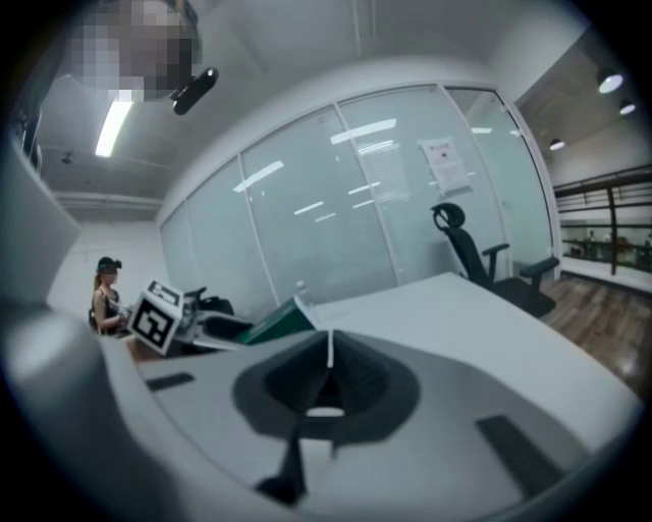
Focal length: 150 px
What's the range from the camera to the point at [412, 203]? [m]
1.042
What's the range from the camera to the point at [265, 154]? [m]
1.255
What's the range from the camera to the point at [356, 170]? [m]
1.100
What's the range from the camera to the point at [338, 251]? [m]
1.203
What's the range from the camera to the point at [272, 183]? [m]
1.268
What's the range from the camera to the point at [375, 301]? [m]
0.796
